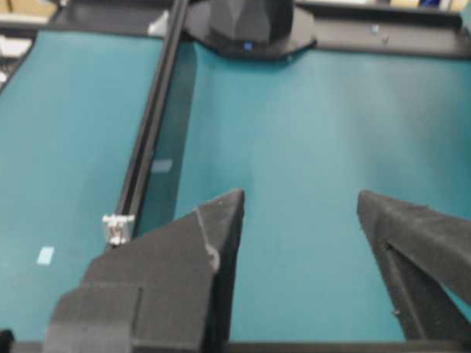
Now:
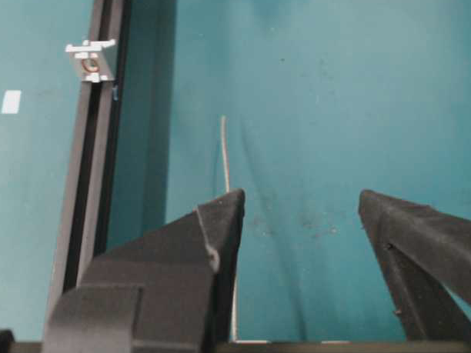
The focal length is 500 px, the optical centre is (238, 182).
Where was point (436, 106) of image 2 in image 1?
[359, 280]
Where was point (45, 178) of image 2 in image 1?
hidden
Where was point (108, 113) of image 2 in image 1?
hidden
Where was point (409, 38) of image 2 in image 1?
[340, 233]
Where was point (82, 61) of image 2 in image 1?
[111, 228]
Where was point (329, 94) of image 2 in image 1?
[281, 267]
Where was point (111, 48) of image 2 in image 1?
[131, 220]
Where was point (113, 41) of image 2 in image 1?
[132, 216]
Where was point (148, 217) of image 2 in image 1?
hidden
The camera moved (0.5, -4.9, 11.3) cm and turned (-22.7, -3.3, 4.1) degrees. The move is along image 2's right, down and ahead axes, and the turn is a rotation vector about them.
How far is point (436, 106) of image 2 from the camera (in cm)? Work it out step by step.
Same point in image 1: (359, 280)
Lens distortion: small
With the camera's turn undone = (359, 280) rotated by (22.7, 3.3, -4.1) degrees = (391, 69)
Disparity in x = 391 - 436 = -45 px
Pixels from centre = 391 - 238 = 153 px
Depth = (focal length · move right - pixels from centre · move ahead) / disparity = (500 · 0.5 - 153 · 11.3) / (-45) = (250 - 1728.9) / (-45) = -1478.9 / (-45) = 32.9 cm
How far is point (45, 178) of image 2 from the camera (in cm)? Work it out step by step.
Same point in image 1: hidden, so can't triangulate
Depth ≈ 30.6 cm
